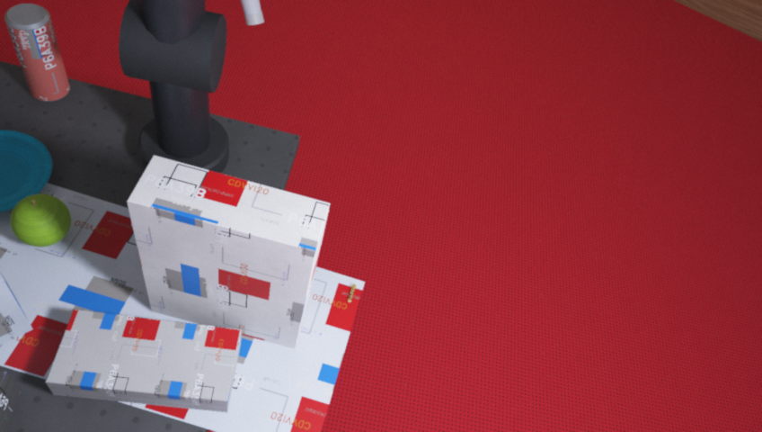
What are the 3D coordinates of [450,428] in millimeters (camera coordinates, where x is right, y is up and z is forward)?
(155, -474, 1343)

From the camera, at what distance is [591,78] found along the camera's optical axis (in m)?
2.219

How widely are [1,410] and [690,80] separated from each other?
2.460m

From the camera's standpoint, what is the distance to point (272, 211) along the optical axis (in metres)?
0.573

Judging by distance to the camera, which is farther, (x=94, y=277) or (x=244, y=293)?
(x=94, y=277)

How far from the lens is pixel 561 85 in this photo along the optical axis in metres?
2.160

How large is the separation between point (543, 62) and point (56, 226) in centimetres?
188.6

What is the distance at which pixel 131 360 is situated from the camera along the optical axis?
647mm

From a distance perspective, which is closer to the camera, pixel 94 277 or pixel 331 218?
pixel 94 277

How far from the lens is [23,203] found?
0.709 m

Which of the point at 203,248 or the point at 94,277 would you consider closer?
the point at 203,248

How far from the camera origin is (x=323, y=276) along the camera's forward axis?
0.799 m

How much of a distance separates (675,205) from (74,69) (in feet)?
6.138

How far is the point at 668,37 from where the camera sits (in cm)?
249.5

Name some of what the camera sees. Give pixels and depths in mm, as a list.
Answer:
- box (146, 361): 650 mm

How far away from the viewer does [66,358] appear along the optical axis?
63.5cm

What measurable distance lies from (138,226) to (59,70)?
0.413 meters

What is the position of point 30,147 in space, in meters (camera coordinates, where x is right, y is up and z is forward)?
(-0.472, 0.093, 0.810)
